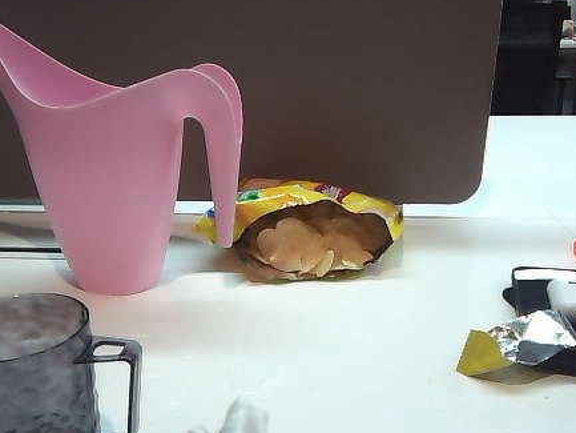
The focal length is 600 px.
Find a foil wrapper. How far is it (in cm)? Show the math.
Pixel: (502, 353)
Opposite edges: (456, 369), (575, 333)
Span in pixels = √((575 − 456)² + (369 − 333)²) = 124 px
Actual span ≈ 9.0 cm
Depth = focal length × actual span ÷ span in pixels = 600 × 9.0 ÷ 124 = 43.5 cm
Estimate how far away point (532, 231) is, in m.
0.733
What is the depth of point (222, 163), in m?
0.532
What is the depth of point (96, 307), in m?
0.564
